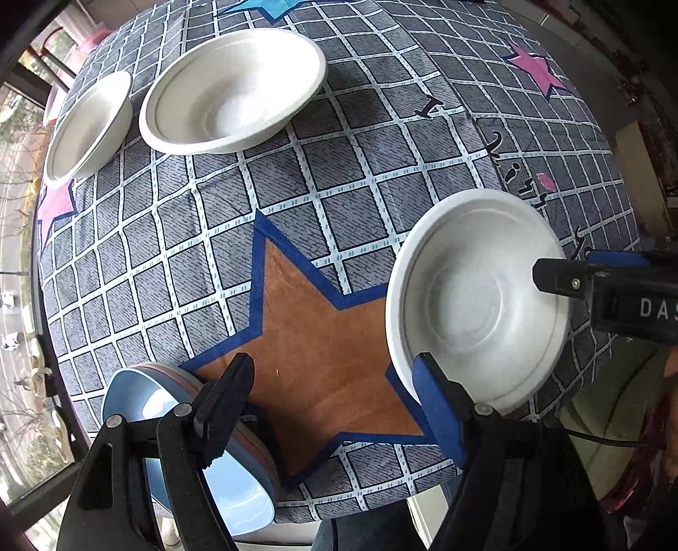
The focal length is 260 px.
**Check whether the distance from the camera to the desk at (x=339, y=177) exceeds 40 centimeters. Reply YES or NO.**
NO

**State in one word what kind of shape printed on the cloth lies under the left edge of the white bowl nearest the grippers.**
Star

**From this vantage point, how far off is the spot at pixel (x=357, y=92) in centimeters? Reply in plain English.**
Looking through the camera, the spot at pixel (x=357, y=92) is about 19.8 centimeters away.

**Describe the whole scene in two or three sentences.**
A table covered with a grey cloth decorated with stars holds several white bowls, with a stack of coloured bowls near the bottom left. Black gripper parts reach in from the bottom and right edges. A window on the left looks outdoors.

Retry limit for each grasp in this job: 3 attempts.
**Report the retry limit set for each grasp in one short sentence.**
The retry limit for each grasp is 3 attempts.

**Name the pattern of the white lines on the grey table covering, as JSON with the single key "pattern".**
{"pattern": "grid"}

